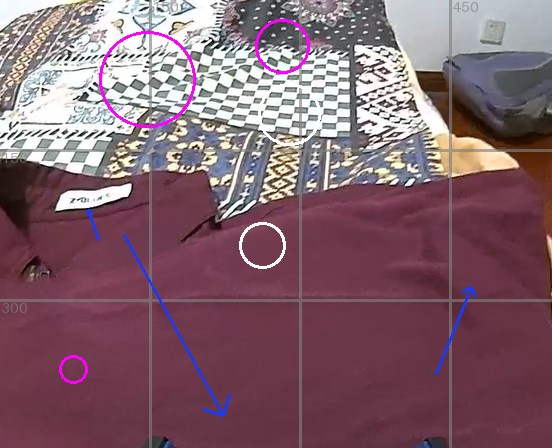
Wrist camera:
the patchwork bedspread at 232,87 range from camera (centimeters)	50.2
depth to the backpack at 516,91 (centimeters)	119.4
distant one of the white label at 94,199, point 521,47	point 521,47
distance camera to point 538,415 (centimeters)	12.3
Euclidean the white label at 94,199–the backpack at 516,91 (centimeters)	125.7
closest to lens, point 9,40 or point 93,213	point 93,213
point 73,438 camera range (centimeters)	13.4
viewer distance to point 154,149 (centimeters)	38.2
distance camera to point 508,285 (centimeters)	16.9
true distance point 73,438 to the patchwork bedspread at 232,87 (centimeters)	43.2
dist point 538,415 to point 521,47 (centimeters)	169.5
